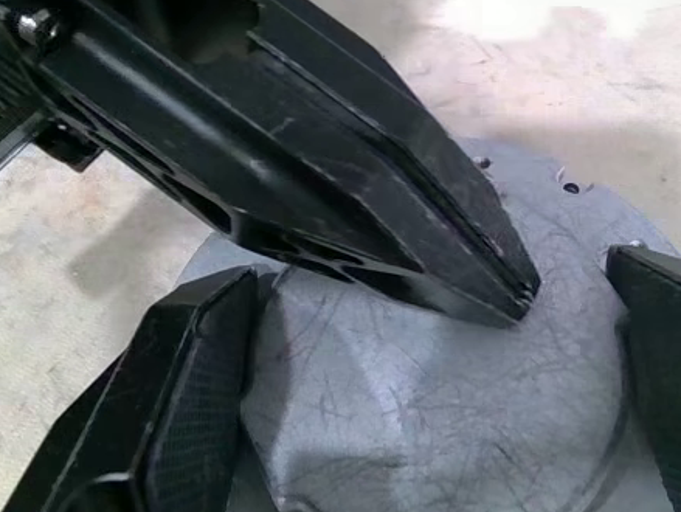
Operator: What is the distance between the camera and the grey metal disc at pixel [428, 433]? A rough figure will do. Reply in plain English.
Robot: The camera is separated from the grey metal disc at pixel [428, 433] by 8 centimetres.
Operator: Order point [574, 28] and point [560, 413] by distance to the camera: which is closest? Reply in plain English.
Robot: Of point [574, 28] and point [560, 413], the camera is closer to point [560, 413].
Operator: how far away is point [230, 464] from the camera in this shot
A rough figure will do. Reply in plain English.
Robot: In this image, the depth of point [230, 464] is roughly 8 centimetres.
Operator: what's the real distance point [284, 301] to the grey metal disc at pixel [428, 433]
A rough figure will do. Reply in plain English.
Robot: The direct distance between point [284, 301] and the grey metal disc at pixel [428, 433] works out to 3 centimetres.
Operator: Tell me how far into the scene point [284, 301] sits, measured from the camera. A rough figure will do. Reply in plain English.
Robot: The distance between the camera and point [284, 301] comes out to 10 centimetres.
